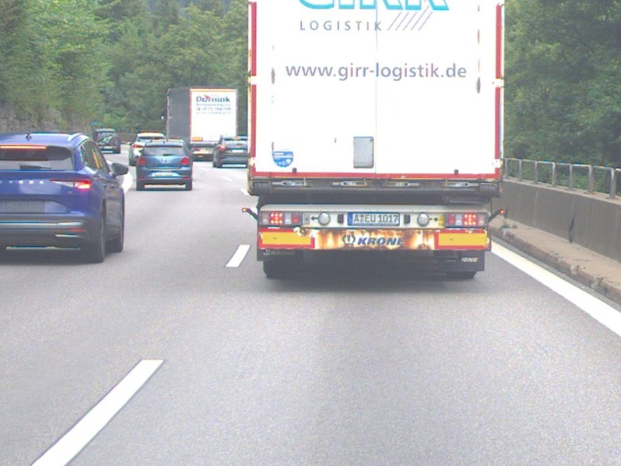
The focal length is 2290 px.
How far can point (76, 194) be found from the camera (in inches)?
1065

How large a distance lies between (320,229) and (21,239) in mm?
5809

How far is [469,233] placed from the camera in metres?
22.2

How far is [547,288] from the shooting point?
24306 millimetres

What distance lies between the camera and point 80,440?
11704 mm

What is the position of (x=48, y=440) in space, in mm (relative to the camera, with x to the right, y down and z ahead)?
(-1332, 1050, 11789)

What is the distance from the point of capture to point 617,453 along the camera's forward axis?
11.3m

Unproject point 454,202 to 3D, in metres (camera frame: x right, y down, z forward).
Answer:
(1.42, -0.29, 22.56)

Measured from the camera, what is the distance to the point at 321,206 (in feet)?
73.4

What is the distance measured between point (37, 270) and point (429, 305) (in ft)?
22.5

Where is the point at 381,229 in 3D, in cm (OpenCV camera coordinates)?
(70, -4, 2240)

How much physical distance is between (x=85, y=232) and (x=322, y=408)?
46.3 feet

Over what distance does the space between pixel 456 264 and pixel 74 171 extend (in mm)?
5367

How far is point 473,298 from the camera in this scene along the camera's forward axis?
2265 cm

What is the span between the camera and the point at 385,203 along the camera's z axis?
25.8m

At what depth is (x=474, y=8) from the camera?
22.0 m
